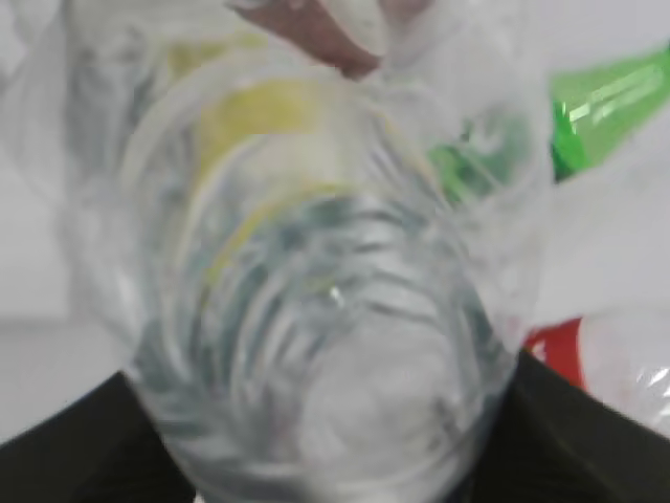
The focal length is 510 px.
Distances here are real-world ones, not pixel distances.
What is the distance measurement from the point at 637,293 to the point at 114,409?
0.34 meters

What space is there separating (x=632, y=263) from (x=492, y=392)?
302 millimetres

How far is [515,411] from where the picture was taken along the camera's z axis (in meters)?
0.08

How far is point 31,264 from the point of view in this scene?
0.653ft

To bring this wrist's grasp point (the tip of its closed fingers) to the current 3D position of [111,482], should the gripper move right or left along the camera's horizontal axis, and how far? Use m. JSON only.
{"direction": "left", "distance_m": 0.024}

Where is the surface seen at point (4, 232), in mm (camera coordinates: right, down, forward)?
(-127, 0, 197)

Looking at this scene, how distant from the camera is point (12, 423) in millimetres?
178

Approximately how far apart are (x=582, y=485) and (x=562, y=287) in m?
0.31

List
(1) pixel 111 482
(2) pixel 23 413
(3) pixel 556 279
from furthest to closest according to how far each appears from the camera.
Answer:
(3) pixel 556 279 > (2) pixel 23 413 > (1) pixel 111 482

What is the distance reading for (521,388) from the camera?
0.268 ft

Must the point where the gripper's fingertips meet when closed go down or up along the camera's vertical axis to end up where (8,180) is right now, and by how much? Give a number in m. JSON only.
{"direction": "up", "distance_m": 0.046}

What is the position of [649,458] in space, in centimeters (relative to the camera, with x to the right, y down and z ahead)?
(3.8, 2.7, 6.3)

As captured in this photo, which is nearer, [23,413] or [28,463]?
[28,463]

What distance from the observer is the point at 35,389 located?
184 mm

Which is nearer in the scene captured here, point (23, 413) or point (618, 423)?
point (618, 423)

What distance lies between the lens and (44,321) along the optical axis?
193mm

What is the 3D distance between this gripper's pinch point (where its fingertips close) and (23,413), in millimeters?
129

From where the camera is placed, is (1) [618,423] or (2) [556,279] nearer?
(1) [618,423]

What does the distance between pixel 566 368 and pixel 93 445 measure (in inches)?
6.53

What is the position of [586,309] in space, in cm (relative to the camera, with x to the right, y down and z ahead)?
(16.4, 5.1, 34.1)

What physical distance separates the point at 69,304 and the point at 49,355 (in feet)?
0.07

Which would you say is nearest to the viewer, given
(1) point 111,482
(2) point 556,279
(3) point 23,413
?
(1) point 111,482

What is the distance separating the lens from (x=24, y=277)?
195 mm

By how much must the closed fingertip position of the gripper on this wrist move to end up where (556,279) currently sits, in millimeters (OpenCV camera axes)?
(144, 5, 216)

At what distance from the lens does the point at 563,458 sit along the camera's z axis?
63 millimetres

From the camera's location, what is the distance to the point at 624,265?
337 millimetres
